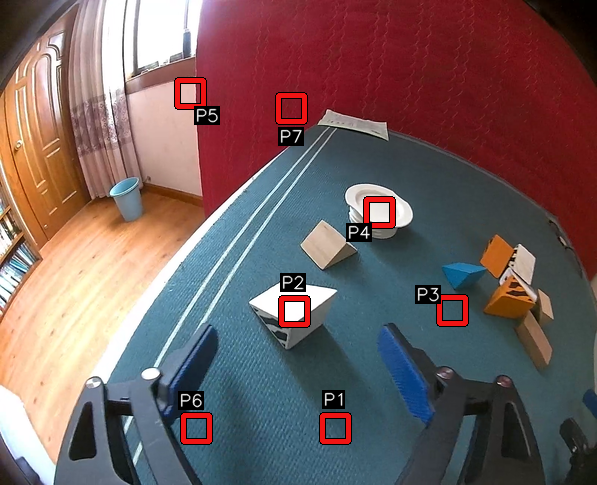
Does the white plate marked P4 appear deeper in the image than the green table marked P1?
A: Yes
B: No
A
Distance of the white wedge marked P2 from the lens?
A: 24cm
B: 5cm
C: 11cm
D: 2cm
C
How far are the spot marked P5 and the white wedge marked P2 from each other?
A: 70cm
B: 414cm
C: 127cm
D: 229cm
C
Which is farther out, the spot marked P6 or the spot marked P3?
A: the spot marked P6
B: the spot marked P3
B
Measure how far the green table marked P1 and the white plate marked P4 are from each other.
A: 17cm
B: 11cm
A
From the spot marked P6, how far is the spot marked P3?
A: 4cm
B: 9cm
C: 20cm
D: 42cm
C
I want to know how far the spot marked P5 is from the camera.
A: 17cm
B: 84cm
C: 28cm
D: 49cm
B
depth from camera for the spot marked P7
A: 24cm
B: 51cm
B
